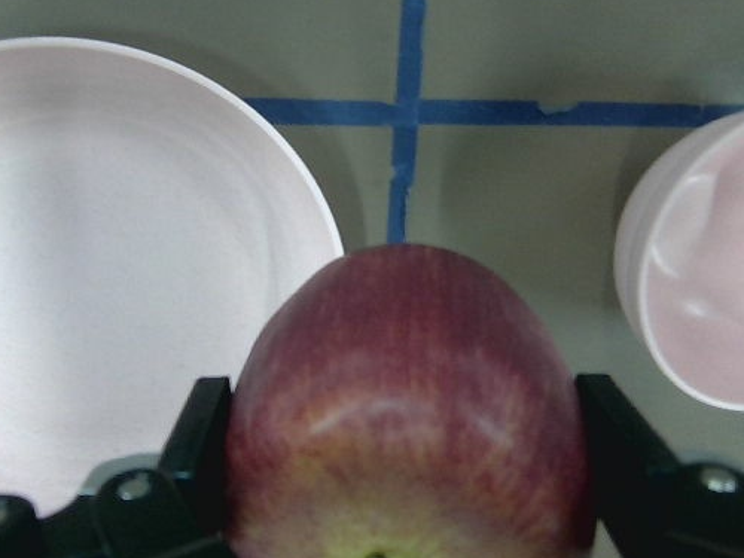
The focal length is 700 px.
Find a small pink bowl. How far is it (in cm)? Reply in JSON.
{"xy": [714, 253], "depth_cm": 31.5}
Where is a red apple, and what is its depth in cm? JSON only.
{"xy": [406, 462], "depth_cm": 11.6}
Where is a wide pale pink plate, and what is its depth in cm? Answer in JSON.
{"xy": [90, 226], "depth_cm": 26.8}
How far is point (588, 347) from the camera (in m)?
0.319
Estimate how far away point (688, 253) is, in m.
0.313
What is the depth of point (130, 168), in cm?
26.4
